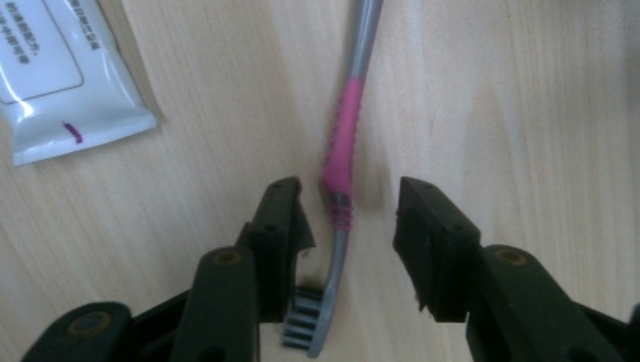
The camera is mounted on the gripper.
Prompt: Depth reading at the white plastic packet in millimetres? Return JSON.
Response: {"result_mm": 97}

